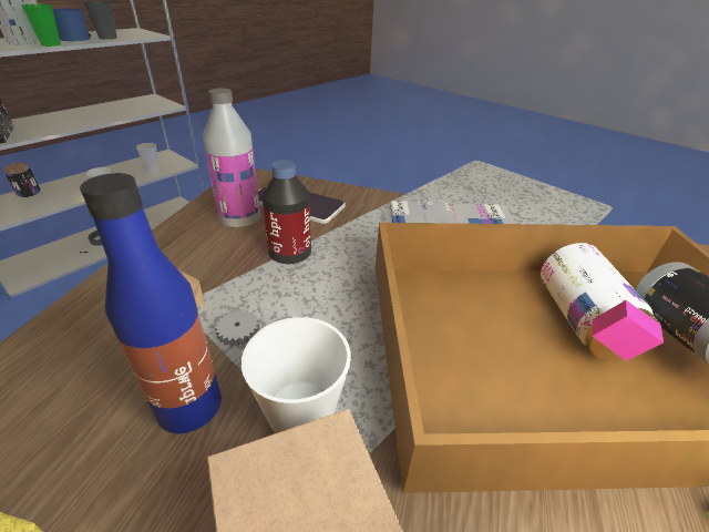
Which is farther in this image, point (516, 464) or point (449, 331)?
point (449, 331)

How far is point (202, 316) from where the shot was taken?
1.567ft

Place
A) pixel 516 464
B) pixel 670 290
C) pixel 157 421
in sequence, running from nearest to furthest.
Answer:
pixel 516 464 → pixel 157 421 → pixel 670 290

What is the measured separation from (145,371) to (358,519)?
19.1 cm

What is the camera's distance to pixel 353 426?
0.912 feet

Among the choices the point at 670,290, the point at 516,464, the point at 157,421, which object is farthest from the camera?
the point at 670,290

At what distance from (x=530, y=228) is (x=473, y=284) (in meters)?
0.10

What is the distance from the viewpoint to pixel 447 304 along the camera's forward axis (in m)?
0.51

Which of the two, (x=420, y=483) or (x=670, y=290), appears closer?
(x=420, y=483)

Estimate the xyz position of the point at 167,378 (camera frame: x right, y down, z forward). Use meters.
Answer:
(-0.147, 0.088, 0.315)

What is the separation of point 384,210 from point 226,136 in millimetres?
283

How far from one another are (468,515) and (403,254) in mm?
311

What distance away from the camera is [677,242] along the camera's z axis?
0.53 metres

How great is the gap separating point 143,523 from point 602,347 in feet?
1.48

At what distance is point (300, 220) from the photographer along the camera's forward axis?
53.1cm

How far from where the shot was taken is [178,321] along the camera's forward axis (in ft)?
0.97

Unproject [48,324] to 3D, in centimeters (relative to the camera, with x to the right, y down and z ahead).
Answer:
(-35.2, 6.7, 46.0)

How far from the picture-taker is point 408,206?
68.9 centimetres

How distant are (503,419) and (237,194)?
0.47 meters

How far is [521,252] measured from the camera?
547mm

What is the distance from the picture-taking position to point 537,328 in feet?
1.57

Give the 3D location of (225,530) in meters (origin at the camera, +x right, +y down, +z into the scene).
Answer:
(-0.072, 0.148, 0.225)
